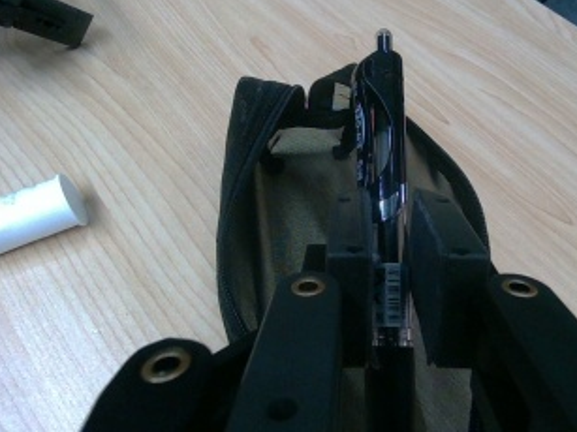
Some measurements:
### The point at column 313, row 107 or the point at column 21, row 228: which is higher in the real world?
point at column 313, row 107

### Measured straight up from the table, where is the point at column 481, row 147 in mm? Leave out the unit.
0

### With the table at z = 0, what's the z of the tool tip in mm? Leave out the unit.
96

